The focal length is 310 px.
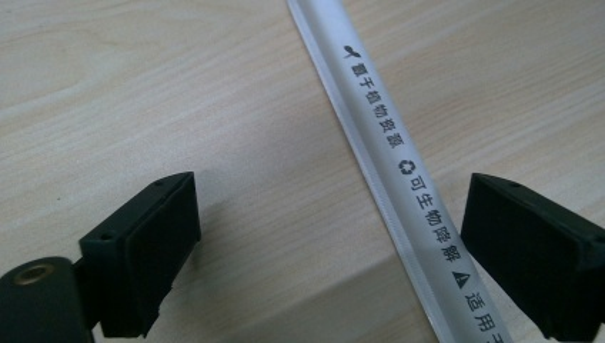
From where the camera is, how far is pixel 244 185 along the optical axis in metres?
0.109

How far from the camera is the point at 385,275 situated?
0.337 feet

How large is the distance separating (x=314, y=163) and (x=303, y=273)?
0.038m

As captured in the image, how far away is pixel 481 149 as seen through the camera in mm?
115

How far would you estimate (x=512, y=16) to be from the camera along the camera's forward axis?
13.3 cm

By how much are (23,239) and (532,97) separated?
0.192m

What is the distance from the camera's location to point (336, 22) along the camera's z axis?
12.5cm

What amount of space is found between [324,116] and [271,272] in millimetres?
59

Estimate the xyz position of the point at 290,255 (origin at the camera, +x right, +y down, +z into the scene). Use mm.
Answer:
(-4, 28, 103)

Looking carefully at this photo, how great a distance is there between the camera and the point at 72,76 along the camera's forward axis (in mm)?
118

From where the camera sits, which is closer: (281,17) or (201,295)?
(201,295)

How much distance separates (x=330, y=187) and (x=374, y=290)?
37 millimetres

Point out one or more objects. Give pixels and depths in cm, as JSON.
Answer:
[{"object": "flat white paper-wrapped strip", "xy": [388, 163], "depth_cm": 11.1}]

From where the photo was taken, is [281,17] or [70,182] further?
[281,17]

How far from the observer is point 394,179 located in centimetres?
11.0

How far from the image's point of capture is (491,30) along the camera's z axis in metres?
0.130

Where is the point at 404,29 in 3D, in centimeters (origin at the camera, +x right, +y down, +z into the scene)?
(4.2, -5.9, 12.9)
